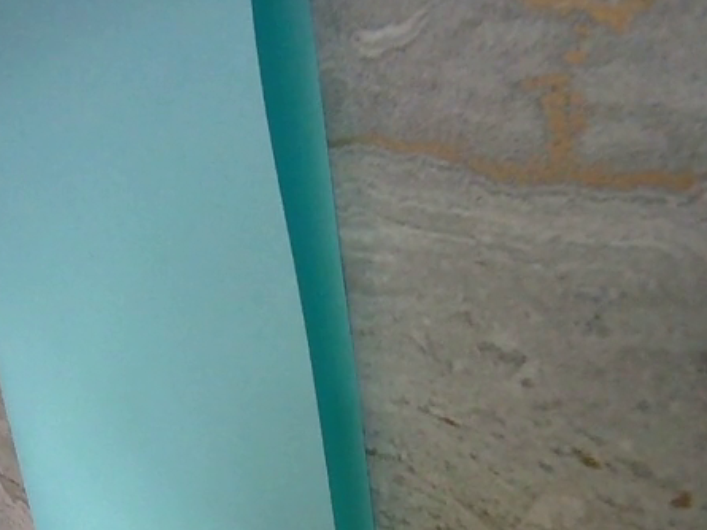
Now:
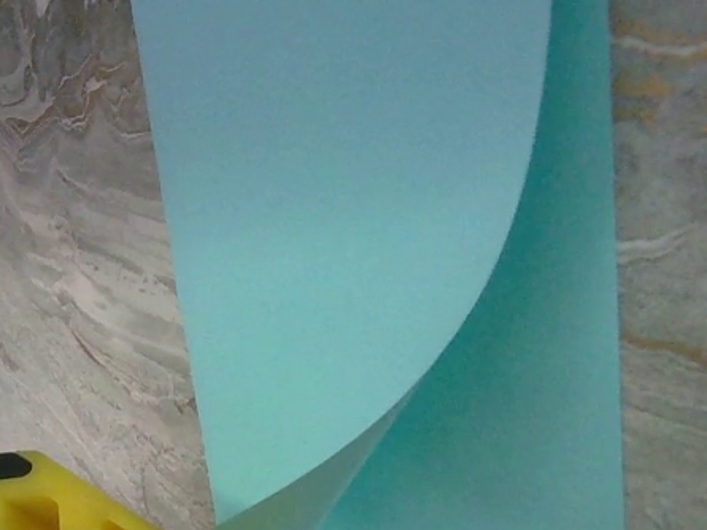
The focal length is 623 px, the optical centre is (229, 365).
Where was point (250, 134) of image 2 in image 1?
out of view
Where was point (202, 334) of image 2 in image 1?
out of view
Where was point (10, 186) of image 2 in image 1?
out of view
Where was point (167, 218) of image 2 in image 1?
out of view
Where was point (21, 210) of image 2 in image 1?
out of view
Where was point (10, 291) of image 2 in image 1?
out of view
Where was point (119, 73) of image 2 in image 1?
out of view
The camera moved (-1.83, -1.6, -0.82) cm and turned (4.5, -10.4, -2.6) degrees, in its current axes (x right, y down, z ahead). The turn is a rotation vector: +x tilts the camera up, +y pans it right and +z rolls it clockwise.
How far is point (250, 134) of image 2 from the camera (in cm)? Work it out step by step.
In image 1: out of view, so can't triangulate
Depth ~ 12.4 cm
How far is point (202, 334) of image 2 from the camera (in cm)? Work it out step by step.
In image 1: out of view, so can't triangulate
Depth ~ 15.6 cm
